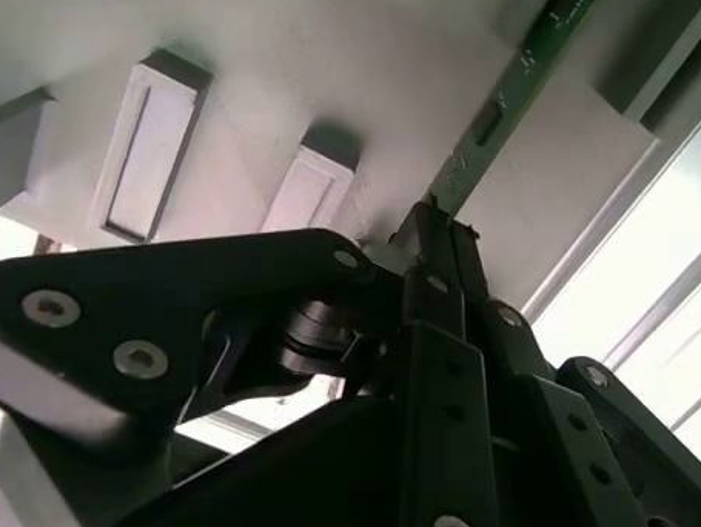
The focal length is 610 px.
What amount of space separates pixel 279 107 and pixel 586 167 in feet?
0.30

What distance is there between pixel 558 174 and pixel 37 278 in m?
0.15

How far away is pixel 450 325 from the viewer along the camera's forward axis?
11.3 cm

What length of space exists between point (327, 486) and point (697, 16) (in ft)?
0.43

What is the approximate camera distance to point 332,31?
0.17 m

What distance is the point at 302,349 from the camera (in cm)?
11.2

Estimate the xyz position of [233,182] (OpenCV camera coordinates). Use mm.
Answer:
(-36, -25, 190)

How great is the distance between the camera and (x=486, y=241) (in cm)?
19.3

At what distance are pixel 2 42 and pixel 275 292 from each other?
0.431 feet

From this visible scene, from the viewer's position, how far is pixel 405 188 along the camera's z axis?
7.34 inches

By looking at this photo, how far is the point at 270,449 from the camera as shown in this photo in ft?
0.25

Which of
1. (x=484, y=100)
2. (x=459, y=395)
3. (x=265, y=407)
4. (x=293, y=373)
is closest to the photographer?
(x=459, y=395)

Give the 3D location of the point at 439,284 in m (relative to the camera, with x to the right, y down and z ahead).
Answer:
(0.019, 0.004, 0.127)

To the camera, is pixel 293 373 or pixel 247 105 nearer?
pixel 293 373

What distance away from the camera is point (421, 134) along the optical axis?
0.18 m

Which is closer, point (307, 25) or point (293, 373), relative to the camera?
point (293, 373)

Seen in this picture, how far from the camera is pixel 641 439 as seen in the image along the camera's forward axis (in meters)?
0.11

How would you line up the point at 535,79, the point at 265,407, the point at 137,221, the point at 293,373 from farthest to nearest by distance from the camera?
the point at 265,407 → the point at 137,221 → the point at 535,79 → the point at 293,373

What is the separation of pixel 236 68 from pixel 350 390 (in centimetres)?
10.3

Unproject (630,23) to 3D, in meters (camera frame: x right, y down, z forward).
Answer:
(0.074, -0.063, 0.157)

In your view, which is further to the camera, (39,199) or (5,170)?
(39,199)

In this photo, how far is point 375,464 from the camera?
0.08 metres
